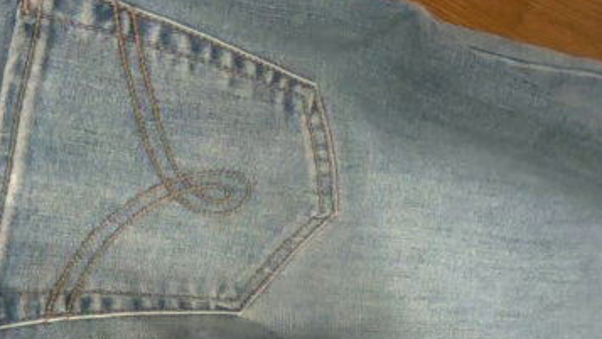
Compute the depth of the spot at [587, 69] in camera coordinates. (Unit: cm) ~30.1 centimeters
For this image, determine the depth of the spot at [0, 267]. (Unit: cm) ~22.5 centimeters
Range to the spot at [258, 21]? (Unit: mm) ~250 millimeters
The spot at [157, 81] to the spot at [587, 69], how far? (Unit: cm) ~21.6 centimeters
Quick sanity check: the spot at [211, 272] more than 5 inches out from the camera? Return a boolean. True
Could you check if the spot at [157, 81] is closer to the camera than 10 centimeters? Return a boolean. False
